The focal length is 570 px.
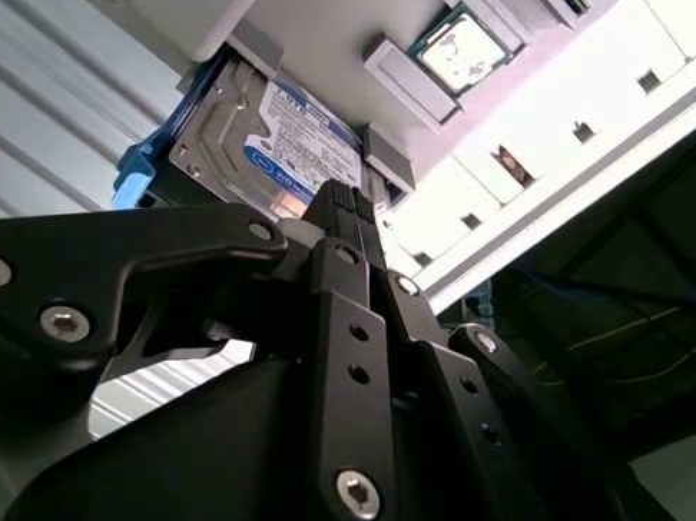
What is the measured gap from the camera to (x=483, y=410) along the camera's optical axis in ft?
0.302

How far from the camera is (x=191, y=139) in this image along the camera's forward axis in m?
0.181

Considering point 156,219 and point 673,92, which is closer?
point 156,219

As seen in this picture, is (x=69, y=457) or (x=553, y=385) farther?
(x=553, y=385)

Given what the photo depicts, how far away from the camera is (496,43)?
281mm

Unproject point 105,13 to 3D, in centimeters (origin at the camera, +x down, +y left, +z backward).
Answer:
(-12.8, 12.6, -28.2)

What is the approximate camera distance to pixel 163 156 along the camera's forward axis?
0.170 m

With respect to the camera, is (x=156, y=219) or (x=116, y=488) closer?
(x=116, y=488)

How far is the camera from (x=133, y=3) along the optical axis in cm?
15.1

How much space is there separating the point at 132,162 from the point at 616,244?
1.294 meters

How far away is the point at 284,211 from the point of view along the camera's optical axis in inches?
7.64

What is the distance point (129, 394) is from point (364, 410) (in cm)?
41.4

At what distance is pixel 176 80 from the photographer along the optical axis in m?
0.305

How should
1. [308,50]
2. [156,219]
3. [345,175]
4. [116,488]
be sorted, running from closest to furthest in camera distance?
[116,488] → [156,219] → [345,175] → [308,50]

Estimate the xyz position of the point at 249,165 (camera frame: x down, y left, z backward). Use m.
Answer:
(-0.033, 0.035, -0.197)

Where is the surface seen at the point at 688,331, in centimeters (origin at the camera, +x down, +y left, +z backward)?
(17.5, -83.6, -145.2)

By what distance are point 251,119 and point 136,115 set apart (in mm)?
128

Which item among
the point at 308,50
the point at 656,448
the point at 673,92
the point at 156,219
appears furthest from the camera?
the point at 656,448

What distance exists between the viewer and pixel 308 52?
0.292 metres

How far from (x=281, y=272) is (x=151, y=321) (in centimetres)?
2.8

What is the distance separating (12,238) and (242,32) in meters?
0.215

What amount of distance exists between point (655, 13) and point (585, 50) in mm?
36

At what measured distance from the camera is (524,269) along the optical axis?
1302mm
